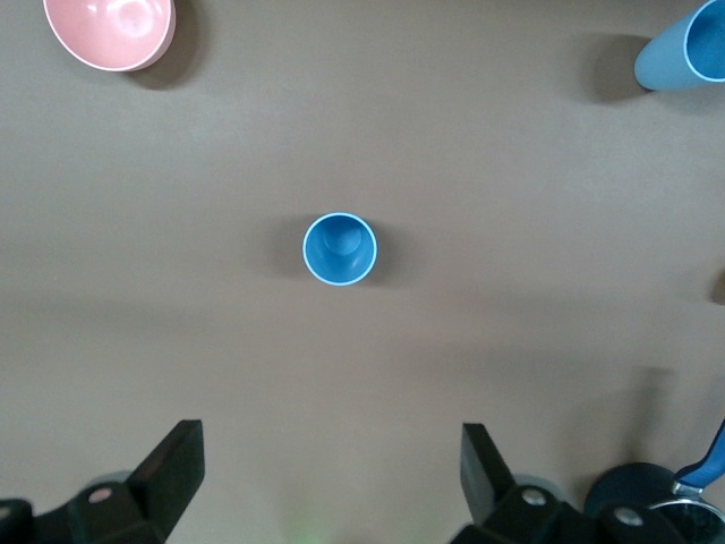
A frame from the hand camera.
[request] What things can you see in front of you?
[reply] I can see a pink bowl, two blue cups, part of a dark pan-like item with a blue handle, and my black gripper fingers on a pale surface.
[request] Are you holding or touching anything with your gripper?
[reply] No, my gripper's fingers are apart with nothing held between them.
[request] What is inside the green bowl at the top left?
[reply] The bowl at the top left is pink rather than green, and it looks empty.
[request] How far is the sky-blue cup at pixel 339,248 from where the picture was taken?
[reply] 0.574 m.
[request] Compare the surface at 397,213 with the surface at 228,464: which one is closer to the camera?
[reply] The surface at 397,213.
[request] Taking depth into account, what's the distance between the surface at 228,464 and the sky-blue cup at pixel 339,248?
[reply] 0.369 m.
